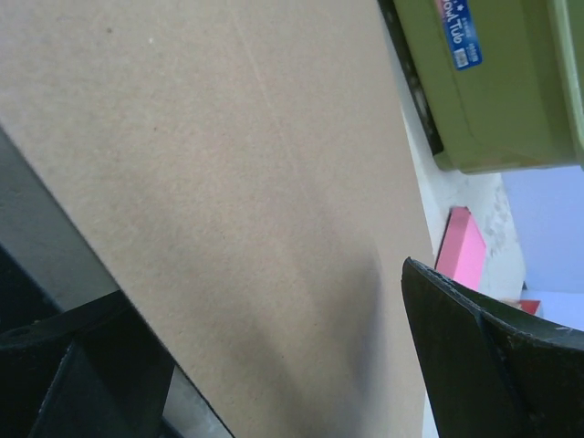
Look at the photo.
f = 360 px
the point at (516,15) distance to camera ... 337 mm
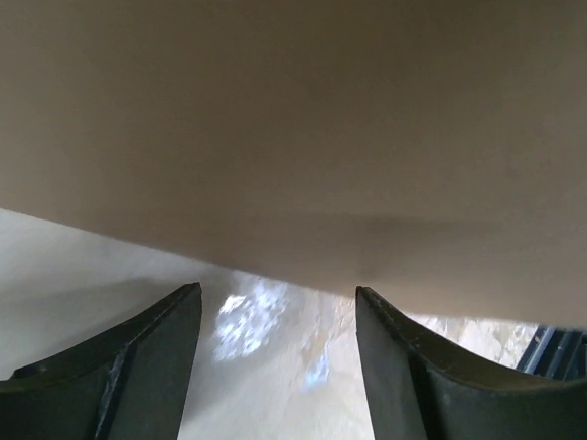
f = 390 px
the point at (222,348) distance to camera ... 172 mm
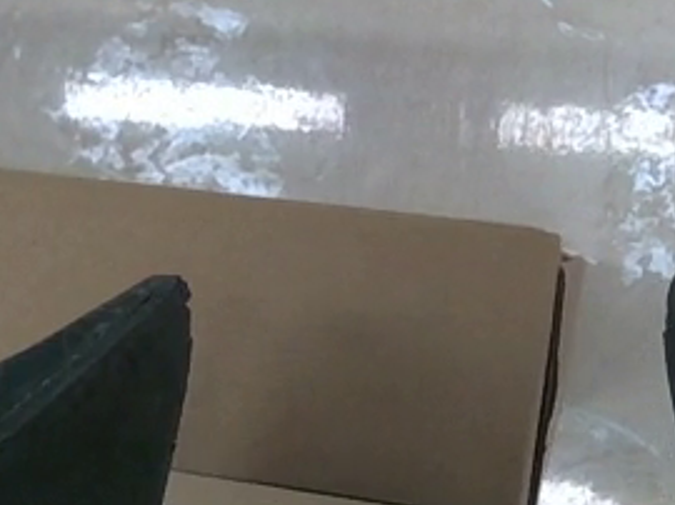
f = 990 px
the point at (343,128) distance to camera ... 383 mm
